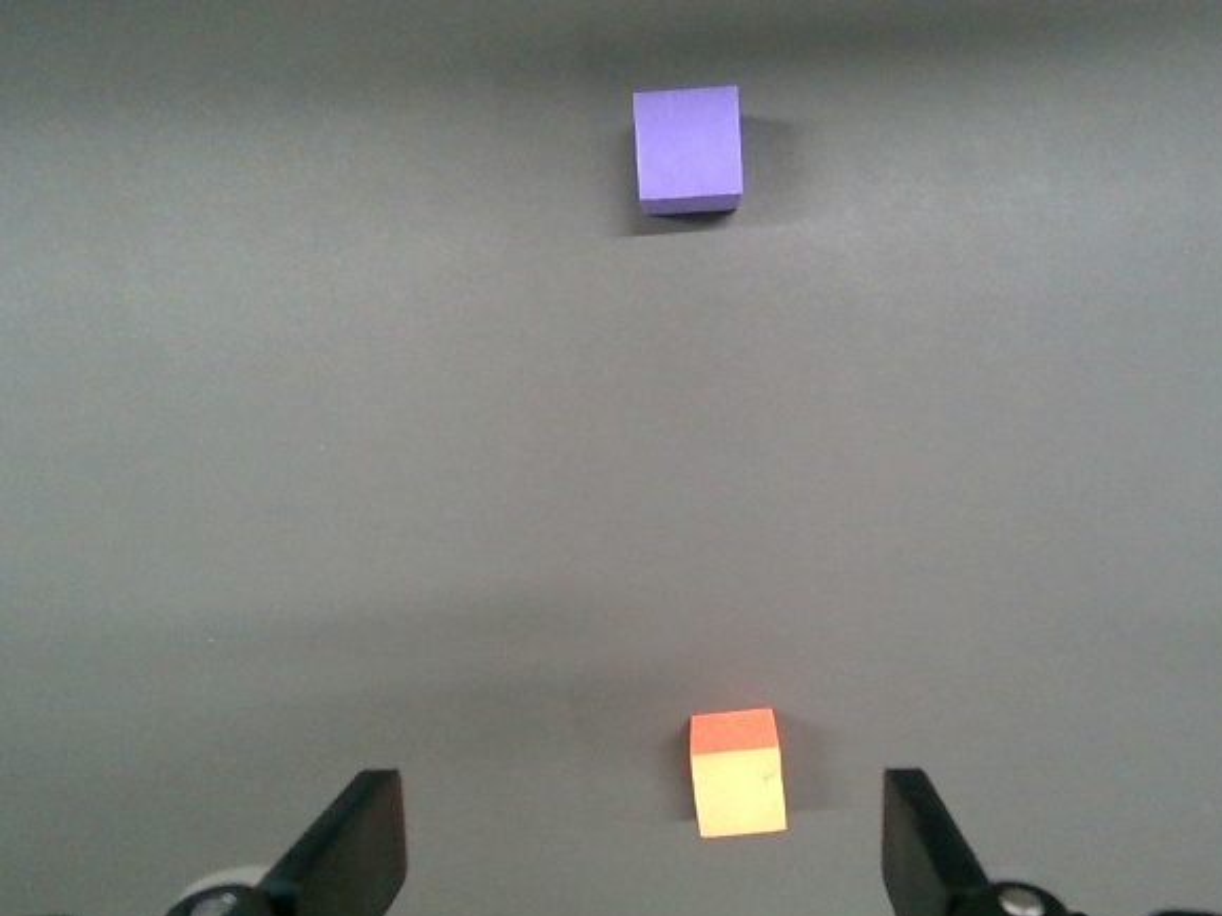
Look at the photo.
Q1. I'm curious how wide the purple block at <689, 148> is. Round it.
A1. 6 centimetres

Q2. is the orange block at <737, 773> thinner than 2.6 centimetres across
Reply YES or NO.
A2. NO

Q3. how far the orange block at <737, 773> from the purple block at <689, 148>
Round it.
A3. 40 centimetres

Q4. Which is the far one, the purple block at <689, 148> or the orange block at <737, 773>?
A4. the orange block

